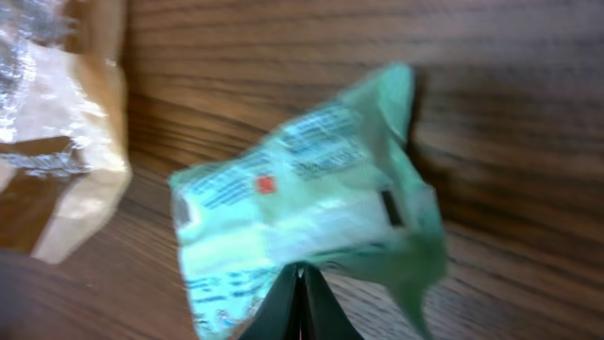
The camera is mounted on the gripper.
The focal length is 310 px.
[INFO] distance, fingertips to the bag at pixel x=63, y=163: 0.143 meters
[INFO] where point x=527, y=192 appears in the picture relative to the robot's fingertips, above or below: above
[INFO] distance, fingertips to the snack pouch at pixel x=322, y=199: 0.027 meters
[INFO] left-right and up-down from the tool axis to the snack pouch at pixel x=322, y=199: right 0.007 meters, then up 0.026 meters
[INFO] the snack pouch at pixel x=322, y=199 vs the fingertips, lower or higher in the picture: higher
